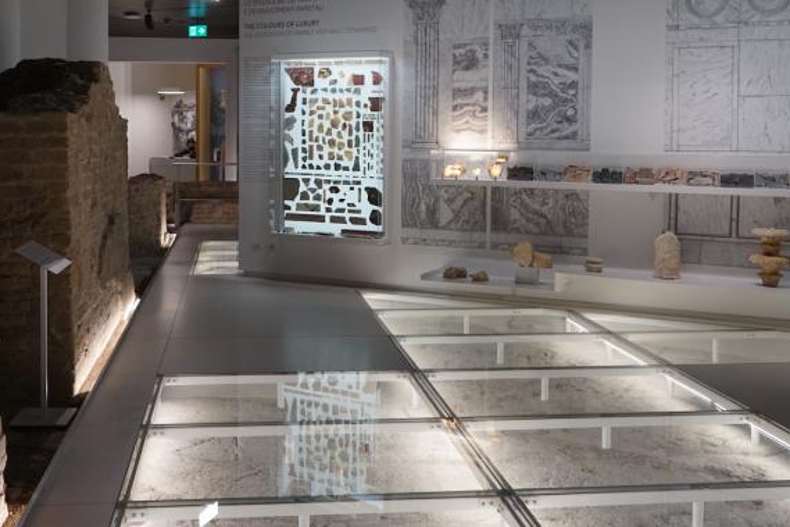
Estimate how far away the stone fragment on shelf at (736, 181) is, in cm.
984.8
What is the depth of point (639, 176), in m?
10.27
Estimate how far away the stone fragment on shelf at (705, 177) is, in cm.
1000.8
